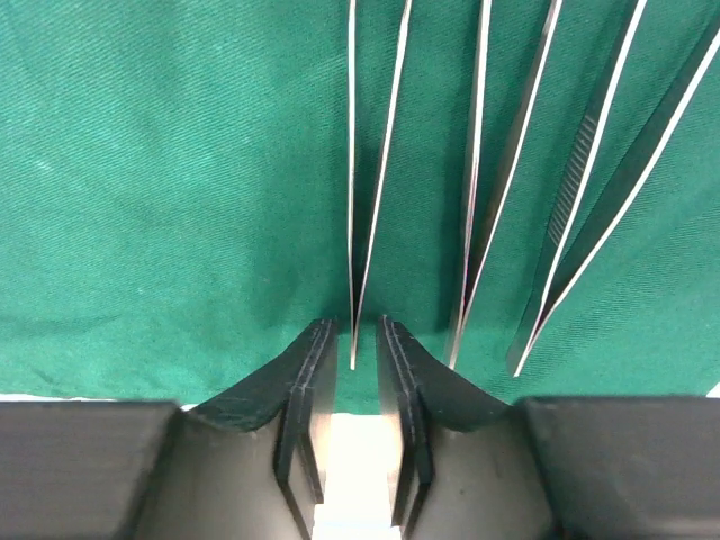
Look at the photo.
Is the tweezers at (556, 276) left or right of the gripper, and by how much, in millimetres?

right: 62 mm

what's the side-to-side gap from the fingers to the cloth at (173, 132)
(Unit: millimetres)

left: 42 mm

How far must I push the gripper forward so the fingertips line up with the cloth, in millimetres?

14 mm

